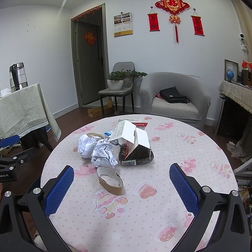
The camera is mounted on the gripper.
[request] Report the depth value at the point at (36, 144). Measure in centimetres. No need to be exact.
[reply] about 113 cm
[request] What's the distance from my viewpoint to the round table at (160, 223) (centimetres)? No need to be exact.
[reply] about 13 cm
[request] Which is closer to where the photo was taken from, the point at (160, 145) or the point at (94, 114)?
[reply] the point at (160, 145)
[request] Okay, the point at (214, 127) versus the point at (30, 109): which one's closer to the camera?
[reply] the point at (30, 109)
